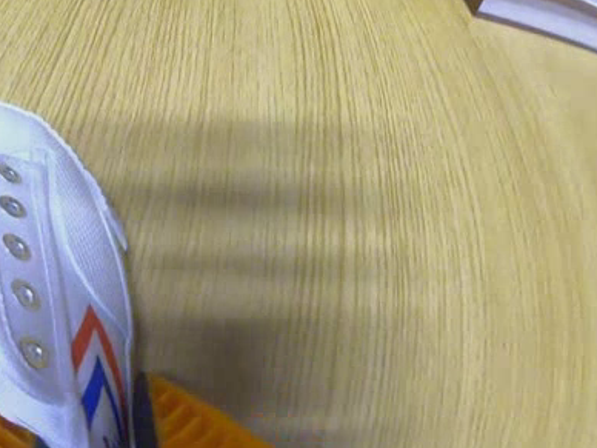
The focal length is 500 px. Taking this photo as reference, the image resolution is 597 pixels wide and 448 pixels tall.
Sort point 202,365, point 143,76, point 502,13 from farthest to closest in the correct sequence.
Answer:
point 502,13
point 143,76
point 202,365

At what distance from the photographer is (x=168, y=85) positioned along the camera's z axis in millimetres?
229

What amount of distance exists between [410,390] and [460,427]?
0.105 feet

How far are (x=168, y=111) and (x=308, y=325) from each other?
12.5 centimetres

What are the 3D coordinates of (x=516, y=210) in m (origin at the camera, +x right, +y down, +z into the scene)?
(0.111, -0.005, 0.236)

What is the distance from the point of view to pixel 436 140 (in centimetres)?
24.4

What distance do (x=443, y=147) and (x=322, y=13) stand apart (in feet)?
0.378

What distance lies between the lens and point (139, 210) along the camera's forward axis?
19.6 centimetres

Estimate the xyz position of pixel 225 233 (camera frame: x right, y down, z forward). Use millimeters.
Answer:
(-29, 4, 199)

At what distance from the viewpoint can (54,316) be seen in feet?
0.393

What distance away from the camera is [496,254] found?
0.222m

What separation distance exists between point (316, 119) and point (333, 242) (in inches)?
2.74

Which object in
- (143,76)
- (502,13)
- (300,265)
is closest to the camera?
(300,265)

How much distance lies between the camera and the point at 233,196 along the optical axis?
0.208 meters

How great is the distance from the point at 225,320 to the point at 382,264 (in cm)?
6.9

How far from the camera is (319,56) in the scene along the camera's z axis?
10.11 inches

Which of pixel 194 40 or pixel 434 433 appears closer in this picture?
pixel 434 433

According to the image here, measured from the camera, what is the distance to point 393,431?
178 millimetres

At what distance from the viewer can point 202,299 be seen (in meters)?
0.185

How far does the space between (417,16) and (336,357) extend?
24.0 centimetres

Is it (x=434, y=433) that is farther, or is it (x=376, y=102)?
(x=376, y=102)

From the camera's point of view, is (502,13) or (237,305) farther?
(502,13)

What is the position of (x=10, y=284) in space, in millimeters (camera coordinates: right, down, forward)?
(-71, 19, 111)
